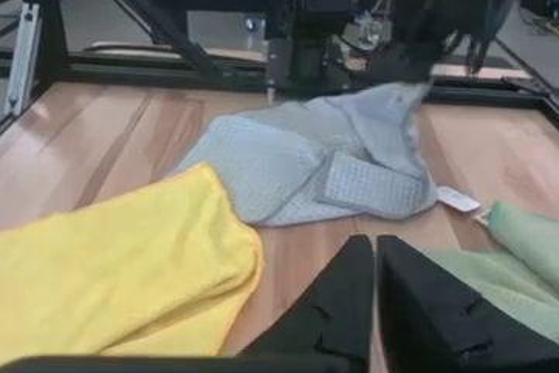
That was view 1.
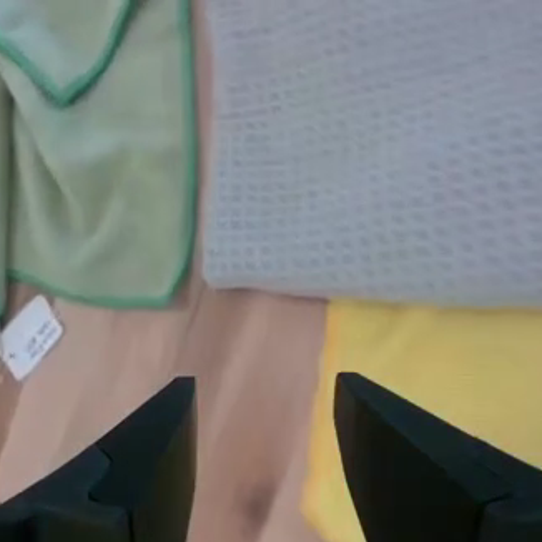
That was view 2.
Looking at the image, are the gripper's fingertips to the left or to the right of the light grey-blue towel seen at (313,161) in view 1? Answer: right
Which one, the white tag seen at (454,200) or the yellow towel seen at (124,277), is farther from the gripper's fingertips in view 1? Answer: white tag
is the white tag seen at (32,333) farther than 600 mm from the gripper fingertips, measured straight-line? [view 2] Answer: no
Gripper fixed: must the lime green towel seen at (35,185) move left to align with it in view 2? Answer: no
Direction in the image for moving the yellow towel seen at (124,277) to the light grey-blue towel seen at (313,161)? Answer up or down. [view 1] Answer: up
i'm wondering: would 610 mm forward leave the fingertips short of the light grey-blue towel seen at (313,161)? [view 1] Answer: no
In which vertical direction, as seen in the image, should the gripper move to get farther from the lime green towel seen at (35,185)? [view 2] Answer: down
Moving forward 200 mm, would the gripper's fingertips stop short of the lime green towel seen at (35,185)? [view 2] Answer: yes
